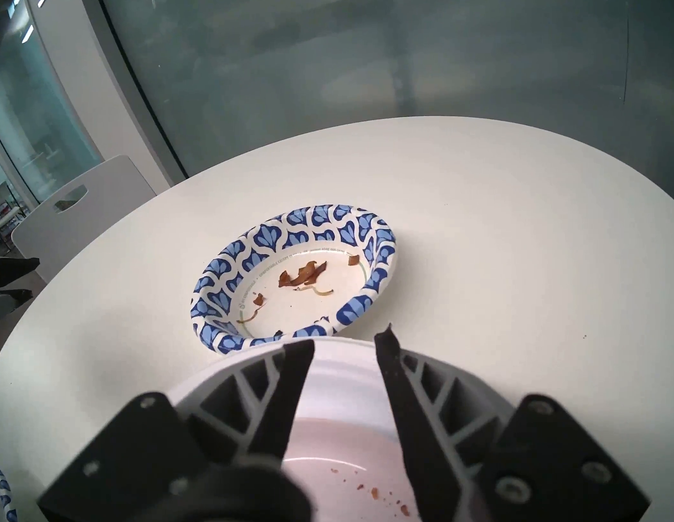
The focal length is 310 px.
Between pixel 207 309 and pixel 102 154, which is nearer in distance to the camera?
pixel 207 309

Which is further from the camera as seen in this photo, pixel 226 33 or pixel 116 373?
pixel 226 33

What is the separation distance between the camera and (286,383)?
0.095 m

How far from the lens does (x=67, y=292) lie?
1.433 ft

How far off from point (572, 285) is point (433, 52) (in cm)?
55.6

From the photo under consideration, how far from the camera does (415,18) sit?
1.768 ft

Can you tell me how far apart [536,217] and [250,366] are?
0.302 metres

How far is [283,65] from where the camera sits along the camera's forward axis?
2.416ft

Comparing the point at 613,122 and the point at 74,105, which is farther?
the point at 74,105

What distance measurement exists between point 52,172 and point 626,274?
3.508 meters

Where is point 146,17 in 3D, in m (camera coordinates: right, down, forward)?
(-0.576, -0.734, 0.788)

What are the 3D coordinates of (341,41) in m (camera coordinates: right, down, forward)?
(0.008, -0.480, 0.638)

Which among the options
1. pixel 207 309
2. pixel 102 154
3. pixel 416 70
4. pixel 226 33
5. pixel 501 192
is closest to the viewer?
pixel 207 309

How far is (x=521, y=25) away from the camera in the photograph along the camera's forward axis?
1.510 feet

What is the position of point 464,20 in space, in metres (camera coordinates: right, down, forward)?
(0.232, -0.440, 0.503)

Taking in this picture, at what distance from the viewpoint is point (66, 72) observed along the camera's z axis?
1.021m

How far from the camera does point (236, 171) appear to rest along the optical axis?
610 millimetres

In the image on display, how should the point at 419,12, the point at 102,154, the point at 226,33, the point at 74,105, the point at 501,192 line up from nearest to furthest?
1. the point at 501,192
2. the point at 419,12
3. the point at 226,33
4. the point at 74,105
5. the point at 102,154

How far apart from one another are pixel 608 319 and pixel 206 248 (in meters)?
0.430

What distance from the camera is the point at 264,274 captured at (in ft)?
1.054

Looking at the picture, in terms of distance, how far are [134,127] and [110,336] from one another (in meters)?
1.040

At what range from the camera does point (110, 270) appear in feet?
1.470

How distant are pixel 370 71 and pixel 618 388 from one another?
71.1cm
